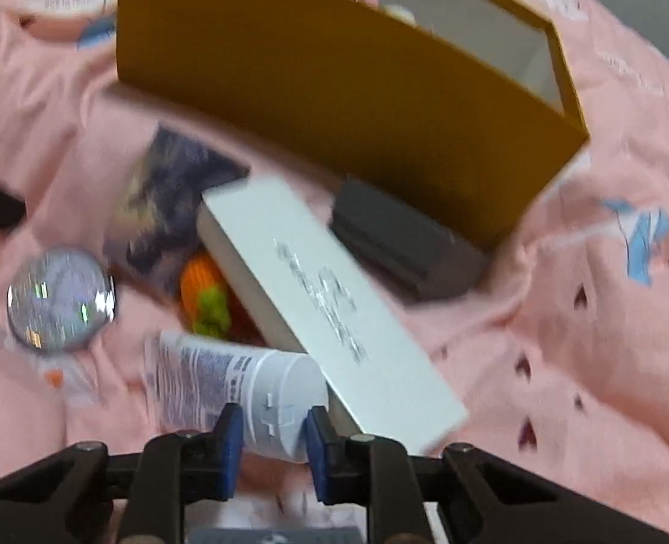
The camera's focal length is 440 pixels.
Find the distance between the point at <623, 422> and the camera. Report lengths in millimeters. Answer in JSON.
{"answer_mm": 184}

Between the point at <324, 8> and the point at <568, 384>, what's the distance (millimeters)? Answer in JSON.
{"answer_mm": 230}

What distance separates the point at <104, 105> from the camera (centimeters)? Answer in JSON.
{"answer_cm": 26.3}

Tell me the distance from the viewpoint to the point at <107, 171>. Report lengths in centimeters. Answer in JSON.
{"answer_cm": 25.0}

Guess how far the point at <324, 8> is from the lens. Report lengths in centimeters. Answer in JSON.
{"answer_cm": 21.2}

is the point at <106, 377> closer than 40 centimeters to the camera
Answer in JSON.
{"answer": true}

